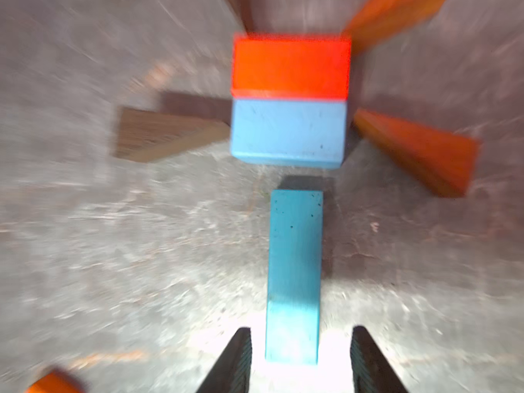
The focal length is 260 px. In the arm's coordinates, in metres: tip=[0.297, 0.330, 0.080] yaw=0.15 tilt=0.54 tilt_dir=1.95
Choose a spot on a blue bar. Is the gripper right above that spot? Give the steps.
Blue bar: at (295, 275)
Going straight down, the gripper lands at: (311, 301)
Offset right in the picture ≈ -0.008 m
Offset up in the picture ≈ 0.012 m
Picture right, in the arm's axes = (cos(yaw), sin(yaw)) = (cos(0.15), sin(0.15)) = (0.989, 0.149)
Picture up, in the arm's axes = (-sin(yaw), cos(yaw)) = (-0.149, 0.989)
Move = offset right · picture right + offset up · picture up = -0.008 · (0.989, 0.149) + 0.012 · (-0.149, 0.989) = (-0.010, 0.011) m
Goal = tip + move = (0.297, 0.330) + (-0.010, 0.011) = (0.287, 0.341) m
Distance to move = √((-0.010)² + 0.011²) = 0.015 m
Lined up (within 0.02 m)? 0.015 < 0.02, so yes
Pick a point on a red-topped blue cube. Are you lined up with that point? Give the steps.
Red-topped blue cube: at (290, 100)
Going straight down, the gripper lands at: (311, 301)
Offset right in the picture ≈ -0.009 m
Offset up in the picture ≈ 0.096 m
Picture right, in the arm's axes = (cos(yaw), sin(yaw)) = (cos(0.15), sin(0.15)) = (0.989, 0.149)
Picture up, in the arm's axes = (-sin(yaw), cos(yaw)) = (-0.149, 0.989)
Move = offset right · picture right + offset up · picture up = -0.009 · (0.989, 0.149) + 0.096 · (-0.149, 0.989) = (-0.023, 0.094) m
Goal = tip + move = (0.297, 0.330) + (-0.023, 0.094) = (0.274, 0.424) m
Distance to move = √((-0.023)² + 0.094²) = 0.097 m
Lined up (within 0.02 m)? 0.097 ≥ 0.02, so no
